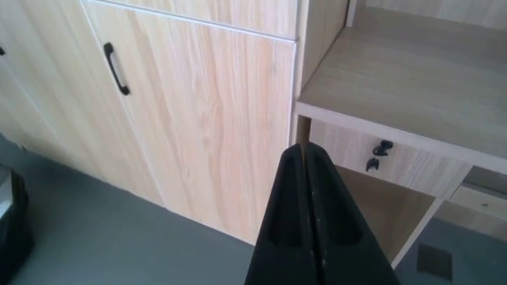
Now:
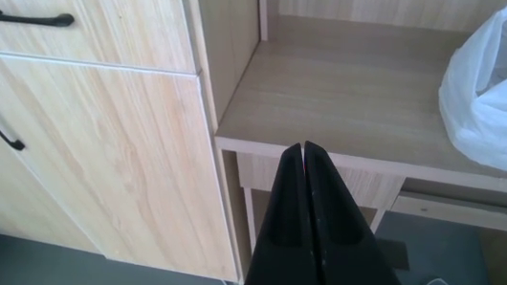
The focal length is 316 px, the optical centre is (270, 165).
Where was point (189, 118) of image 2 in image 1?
[278, 81]
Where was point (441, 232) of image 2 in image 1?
[492, 250]
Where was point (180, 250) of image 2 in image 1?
[235, 211]
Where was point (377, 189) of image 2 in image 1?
[440, 175]
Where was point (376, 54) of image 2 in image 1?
[458, 51]
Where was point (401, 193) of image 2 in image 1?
[463, 184]
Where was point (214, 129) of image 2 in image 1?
[297, 95]
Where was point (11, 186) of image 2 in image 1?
[107, 129]
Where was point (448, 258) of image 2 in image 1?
[495, 277]
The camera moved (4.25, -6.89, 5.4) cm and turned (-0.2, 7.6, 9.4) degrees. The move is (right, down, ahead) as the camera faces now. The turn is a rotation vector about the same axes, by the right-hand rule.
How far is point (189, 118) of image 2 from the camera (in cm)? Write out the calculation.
In image 1: (278, 81)
Lens distortion: small
With the camera's turn undone = (278, 81) rotated by (0.2, -7.6, -9.4) degrees = (222, 82)
Parallax in y = 82 - 118 = -36 px
Pixels from centre = 82 - 165 = -83 px
Depth = (focal length * move down - pixels from centre * move ahead) / parallax = (316 * (-6.89) - (-83) * 5.4) / (-36) = (-2177.24 - (-448.2)) / (-36) = -1729.04 / (-36) = 48.0 cm
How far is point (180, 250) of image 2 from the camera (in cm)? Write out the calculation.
In image 1: (235, 211)
Lens distortion: small
With the camera's turn undone = (235, 211) rotated by (0.2, -7.6, -9.4) degrees = (200, 220)
Parallax in y = 220 - 250 = -30 px
Pixels from centre = 220 - 165 = 55 px
Depth = (focal length * move down - pixels from centre * move ahead) / parallax = (316 * (-6.89) - 55 * 5.4) / (-30) = (-2177.24 - 297) / (-30) = -2474.24 / (-30) = 82.5 cm
